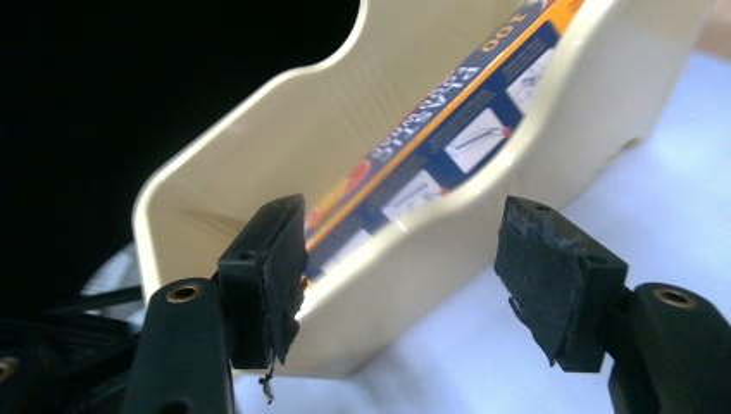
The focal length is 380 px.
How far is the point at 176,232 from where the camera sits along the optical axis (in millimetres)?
260

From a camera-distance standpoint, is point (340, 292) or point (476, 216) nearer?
point (340, 292)

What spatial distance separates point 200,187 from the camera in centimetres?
27.5

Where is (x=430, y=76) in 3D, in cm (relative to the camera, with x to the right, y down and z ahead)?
(5.8, -11.5, 32.7)

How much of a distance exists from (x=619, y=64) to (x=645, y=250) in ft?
0.46

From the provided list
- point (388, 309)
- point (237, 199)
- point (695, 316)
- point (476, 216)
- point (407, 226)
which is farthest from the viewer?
point (237, 199)

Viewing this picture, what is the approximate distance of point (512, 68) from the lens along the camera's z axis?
221mm

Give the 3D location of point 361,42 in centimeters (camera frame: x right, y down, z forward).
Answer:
(-0.2, -12.4, 28.0)

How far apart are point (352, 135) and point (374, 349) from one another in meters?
0.17

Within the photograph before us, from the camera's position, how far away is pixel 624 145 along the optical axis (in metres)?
0.30

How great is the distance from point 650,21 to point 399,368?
0.876ft

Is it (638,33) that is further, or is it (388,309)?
(388,309)

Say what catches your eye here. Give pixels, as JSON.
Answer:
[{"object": "box", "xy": [449, 130]}]

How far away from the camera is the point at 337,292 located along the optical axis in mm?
174

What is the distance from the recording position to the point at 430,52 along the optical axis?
315 millimetres

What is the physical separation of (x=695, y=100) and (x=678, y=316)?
333mm

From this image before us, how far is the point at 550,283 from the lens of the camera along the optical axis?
80 mm

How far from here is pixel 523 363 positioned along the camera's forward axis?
0.848ft
